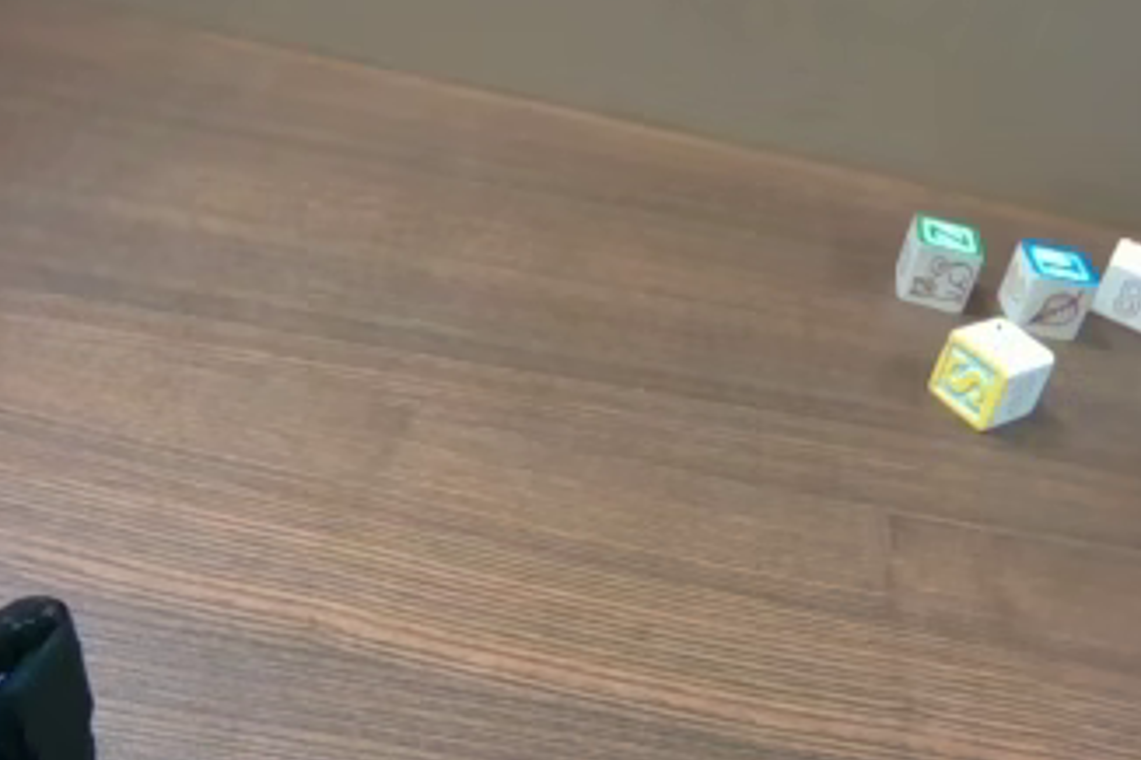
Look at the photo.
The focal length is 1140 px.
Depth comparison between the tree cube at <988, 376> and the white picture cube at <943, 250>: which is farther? The white picture cube sits farther back.
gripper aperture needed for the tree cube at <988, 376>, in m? About 0.04 m.
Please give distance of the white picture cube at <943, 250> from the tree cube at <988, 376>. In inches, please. Best guess: 3 in.
